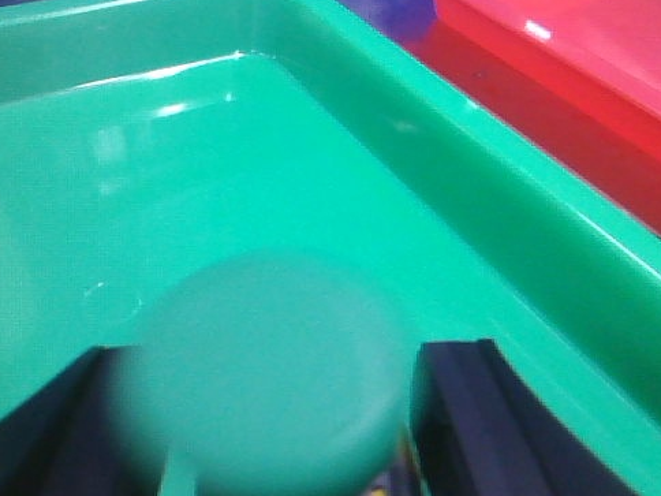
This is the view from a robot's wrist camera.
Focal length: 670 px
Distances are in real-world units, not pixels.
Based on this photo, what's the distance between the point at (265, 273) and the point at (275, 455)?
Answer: About 2.5 cm.
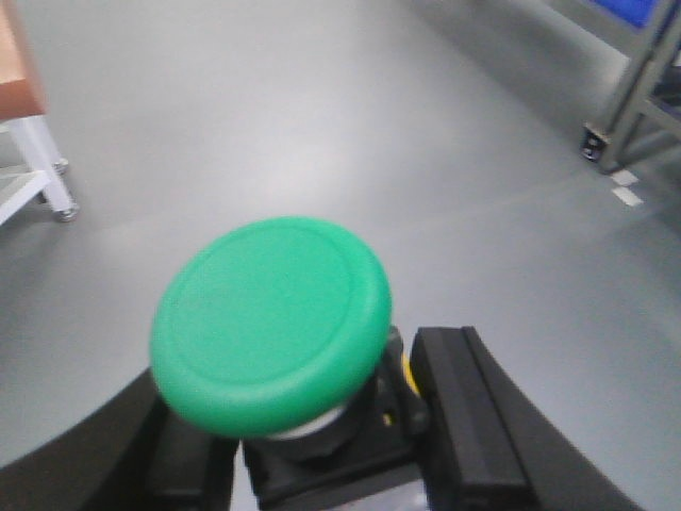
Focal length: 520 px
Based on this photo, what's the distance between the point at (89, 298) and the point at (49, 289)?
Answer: About 11.0 cm.
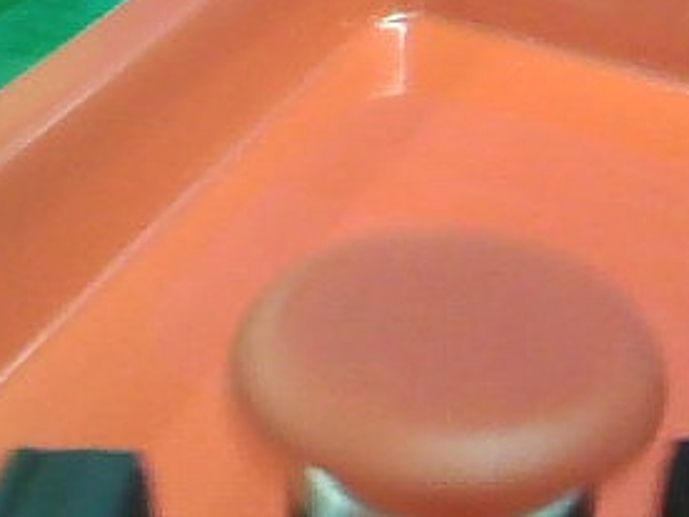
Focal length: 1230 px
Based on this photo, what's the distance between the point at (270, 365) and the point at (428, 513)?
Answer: About 1.8 cm.
